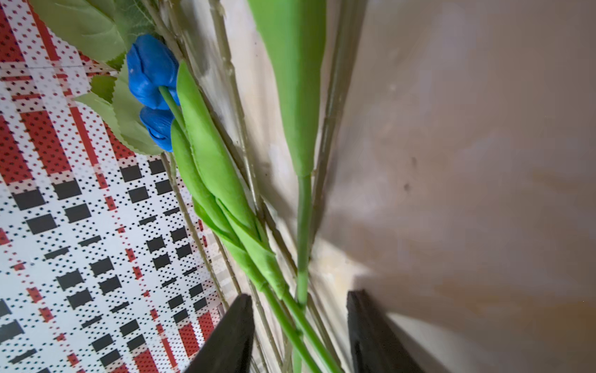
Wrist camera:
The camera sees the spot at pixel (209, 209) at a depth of 14.6 centimeters.
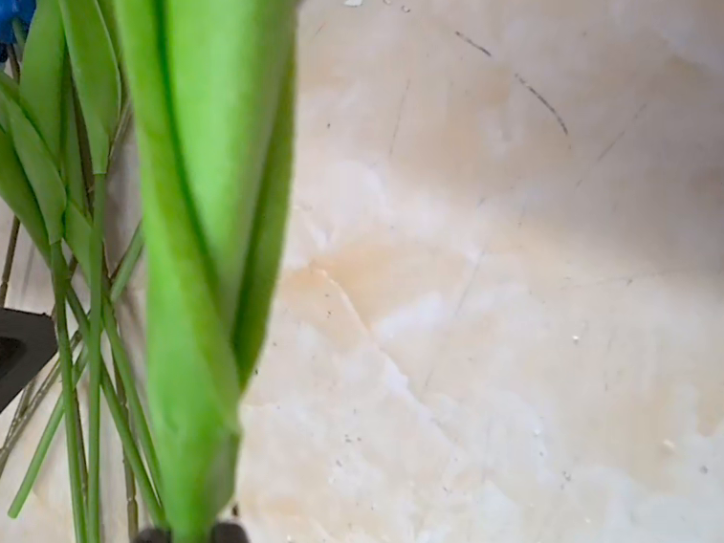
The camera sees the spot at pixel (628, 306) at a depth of 20.5 centimeters.
